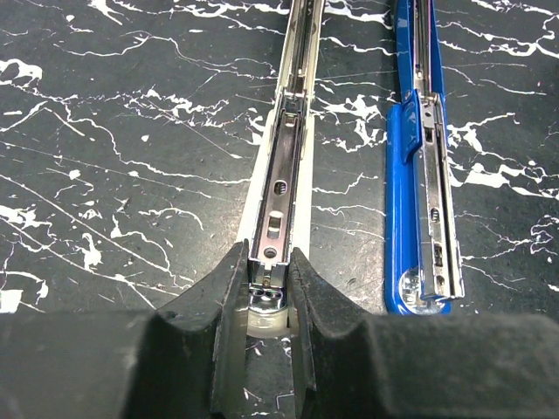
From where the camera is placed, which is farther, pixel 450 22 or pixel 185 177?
pixel 450 22

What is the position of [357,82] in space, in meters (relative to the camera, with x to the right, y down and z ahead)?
(0.064, -0.098, 0.258)

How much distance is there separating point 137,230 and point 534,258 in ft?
0.819

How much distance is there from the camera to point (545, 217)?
0.753 feet

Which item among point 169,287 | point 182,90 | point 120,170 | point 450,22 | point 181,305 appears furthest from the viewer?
point 450,22

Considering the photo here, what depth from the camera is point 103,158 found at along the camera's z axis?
218 millimetres

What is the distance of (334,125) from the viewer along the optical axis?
0.242 meters

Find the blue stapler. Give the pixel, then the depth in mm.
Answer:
(403, 175), 221 mm

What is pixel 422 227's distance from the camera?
191 mm

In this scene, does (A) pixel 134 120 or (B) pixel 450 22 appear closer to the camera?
(A) pixel 134 120

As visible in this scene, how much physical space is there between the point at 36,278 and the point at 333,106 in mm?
217

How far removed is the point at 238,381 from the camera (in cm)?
8.1

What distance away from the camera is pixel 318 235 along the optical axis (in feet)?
0.693

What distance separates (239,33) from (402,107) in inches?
5.40

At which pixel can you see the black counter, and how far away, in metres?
[131, 175], 0.215 metres

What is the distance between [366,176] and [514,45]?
0.639ft

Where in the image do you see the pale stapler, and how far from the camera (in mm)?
(284, 157), 156 mm

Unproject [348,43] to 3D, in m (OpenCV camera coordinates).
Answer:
(0.061, -0.135, 0.273)

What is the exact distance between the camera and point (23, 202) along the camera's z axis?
0.203m

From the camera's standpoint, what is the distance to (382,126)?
24.6cm
